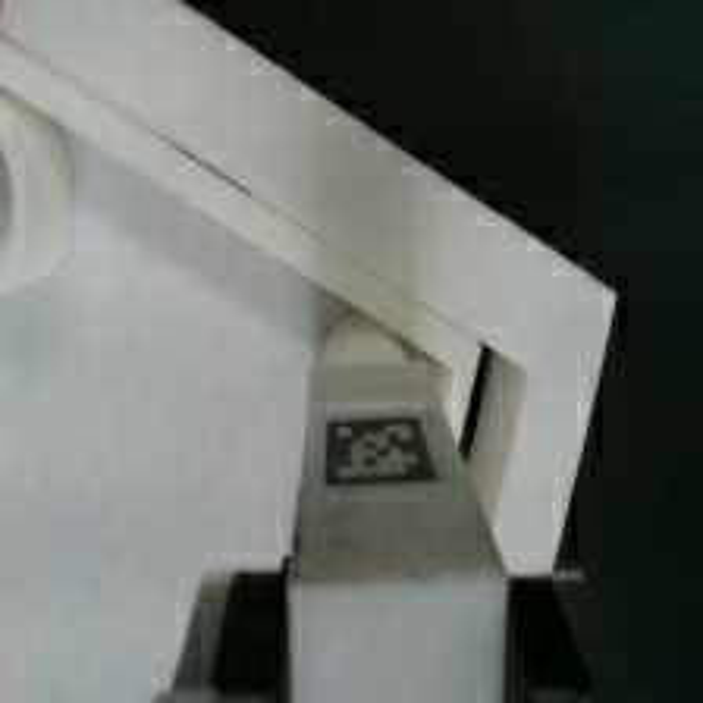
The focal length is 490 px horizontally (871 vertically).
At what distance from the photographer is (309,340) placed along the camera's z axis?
164 mm

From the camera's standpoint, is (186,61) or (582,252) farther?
(582,252)

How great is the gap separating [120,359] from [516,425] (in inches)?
4.90

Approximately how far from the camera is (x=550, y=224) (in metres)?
0.165

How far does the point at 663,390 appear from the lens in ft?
0.567

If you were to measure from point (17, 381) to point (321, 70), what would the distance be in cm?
11.3

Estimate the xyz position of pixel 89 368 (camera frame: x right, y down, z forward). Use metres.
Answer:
(-0.087, 0.004, 0.161)

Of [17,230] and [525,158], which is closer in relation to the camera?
[17,230]

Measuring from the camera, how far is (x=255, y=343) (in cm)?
16.3

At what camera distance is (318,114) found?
130mm

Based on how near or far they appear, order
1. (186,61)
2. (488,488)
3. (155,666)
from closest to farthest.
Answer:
(186,61)
(488,488)
(155,666)

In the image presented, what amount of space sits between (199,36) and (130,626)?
0.375 feet

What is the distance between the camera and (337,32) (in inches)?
6.15

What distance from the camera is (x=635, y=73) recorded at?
162 mm

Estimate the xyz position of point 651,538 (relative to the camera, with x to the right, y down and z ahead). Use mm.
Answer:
(105, 39, 178)

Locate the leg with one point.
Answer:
(384, 472)

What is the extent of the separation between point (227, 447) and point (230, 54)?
7.3cm

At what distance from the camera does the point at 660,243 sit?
0.550 ft
